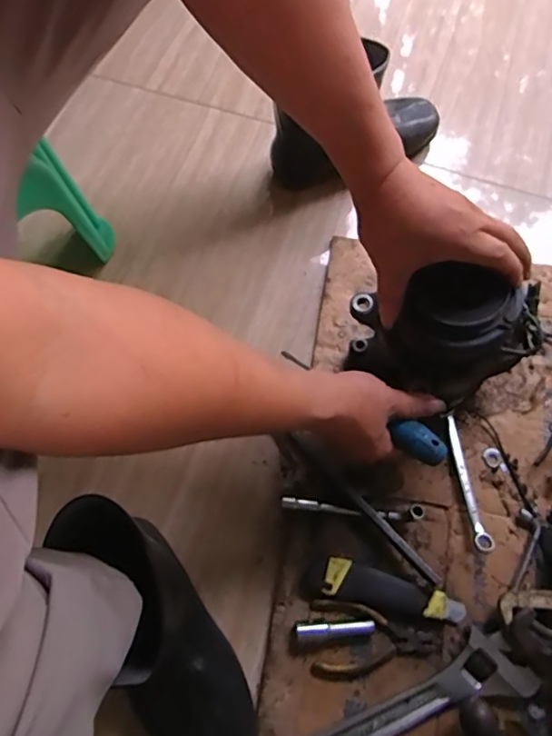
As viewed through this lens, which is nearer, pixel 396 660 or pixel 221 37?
pixel 221 37

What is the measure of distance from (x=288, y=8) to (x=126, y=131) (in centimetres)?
52.9

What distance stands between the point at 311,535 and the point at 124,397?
36.4 cm

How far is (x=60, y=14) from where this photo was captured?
1.108ft

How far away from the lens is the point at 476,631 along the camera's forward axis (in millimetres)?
534

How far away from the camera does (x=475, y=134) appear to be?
2.660 feet

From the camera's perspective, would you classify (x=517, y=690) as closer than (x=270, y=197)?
Yes

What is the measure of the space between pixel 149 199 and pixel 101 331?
541mm

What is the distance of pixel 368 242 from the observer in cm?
43.6

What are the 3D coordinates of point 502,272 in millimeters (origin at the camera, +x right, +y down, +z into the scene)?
(180, -76, 433)

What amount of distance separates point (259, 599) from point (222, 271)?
0.398 meters

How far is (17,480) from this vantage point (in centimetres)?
25.5

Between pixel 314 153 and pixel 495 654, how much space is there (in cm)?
61.9

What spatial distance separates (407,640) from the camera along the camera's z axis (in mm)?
538

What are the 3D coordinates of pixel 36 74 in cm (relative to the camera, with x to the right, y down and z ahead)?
(-14.8, -18.2, 33.9)

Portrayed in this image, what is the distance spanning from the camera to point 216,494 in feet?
1.979

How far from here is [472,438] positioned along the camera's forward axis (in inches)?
24.65

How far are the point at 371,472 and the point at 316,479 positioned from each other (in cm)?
6.2

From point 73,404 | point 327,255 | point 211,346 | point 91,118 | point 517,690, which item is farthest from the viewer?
point 91,118

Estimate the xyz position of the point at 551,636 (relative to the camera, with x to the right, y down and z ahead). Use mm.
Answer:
(260, 253, 515)

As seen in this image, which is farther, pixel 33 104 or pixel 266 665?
pixel 266 665

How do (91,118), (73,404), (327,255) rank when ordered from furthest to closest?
(91,118) > (327,255) > (73,404)

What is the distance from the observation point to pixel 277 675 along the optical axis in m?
0.531
